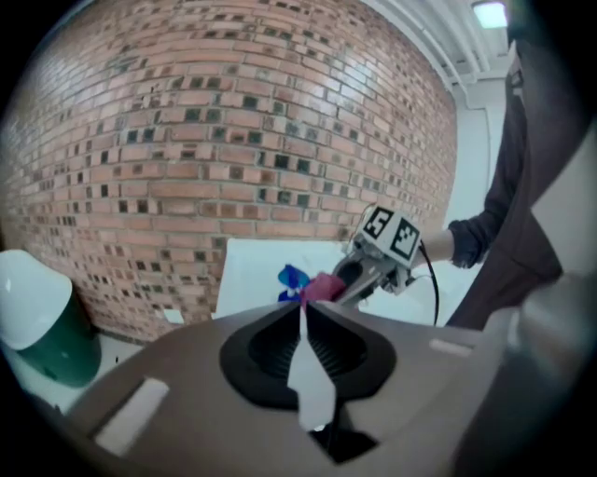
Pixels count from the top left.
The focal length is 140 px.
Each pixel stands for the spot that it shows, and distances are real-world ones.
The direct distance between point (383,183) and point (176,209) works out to 89 cm.
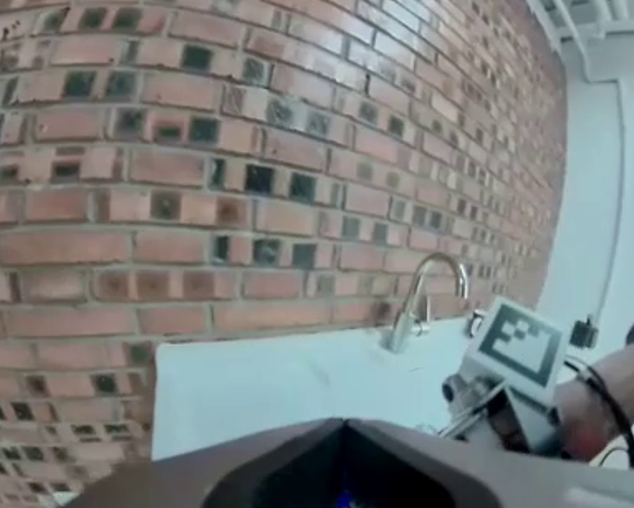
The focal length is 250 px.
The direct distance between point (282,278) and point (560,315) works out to 177 cm.
